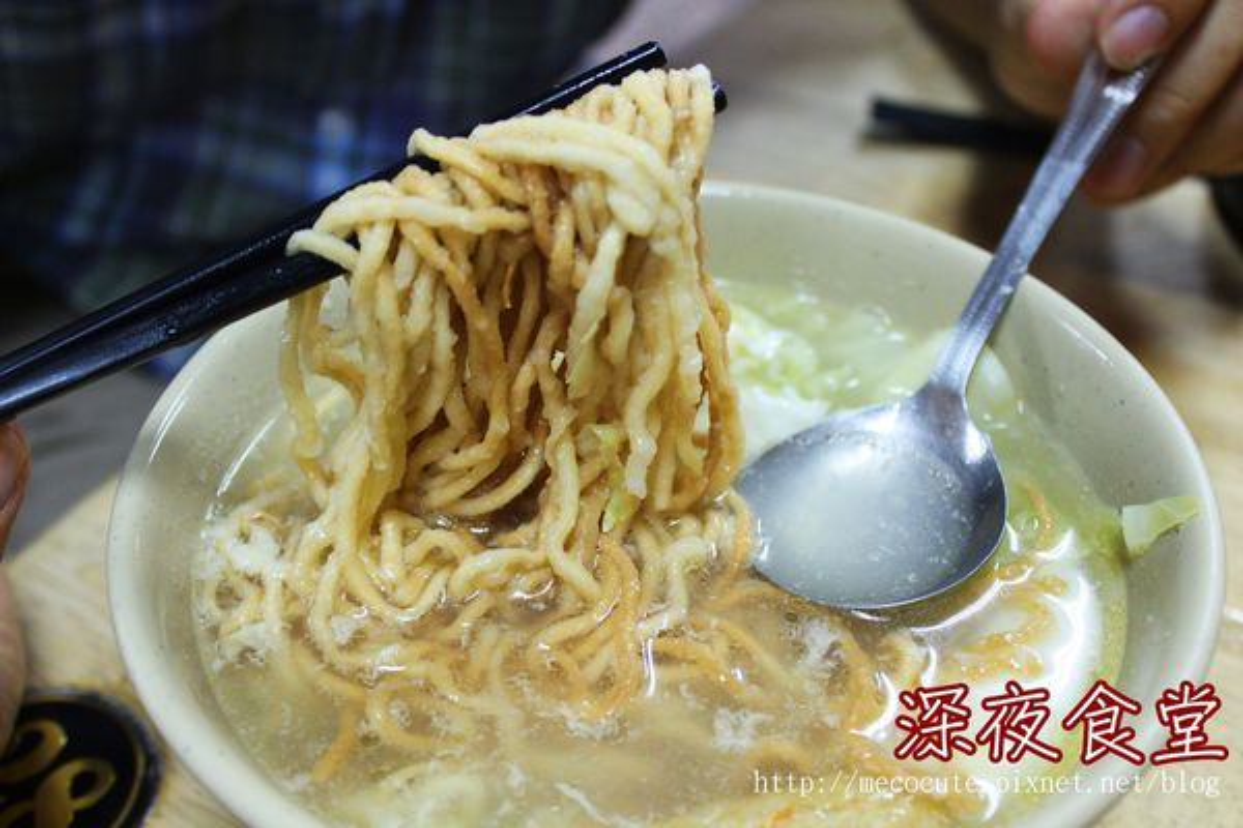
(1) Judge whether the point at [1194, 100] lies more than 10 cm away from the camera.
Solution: yes
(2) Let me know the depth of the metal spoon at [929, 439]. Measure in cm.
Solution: 29.5 cm
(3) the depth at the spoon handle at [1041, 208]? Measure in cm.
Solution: 30.5 cm
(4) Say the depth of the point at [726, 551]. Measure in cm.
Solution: 28.2 cm
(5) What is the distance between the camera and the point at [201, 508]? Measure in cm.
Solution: 28.3 cm
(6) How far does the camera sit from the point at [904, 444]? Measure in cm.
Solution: 29.6 cm
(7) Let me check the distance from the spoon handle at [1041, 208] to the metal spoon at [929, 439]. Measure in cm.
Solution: 4.8 cm
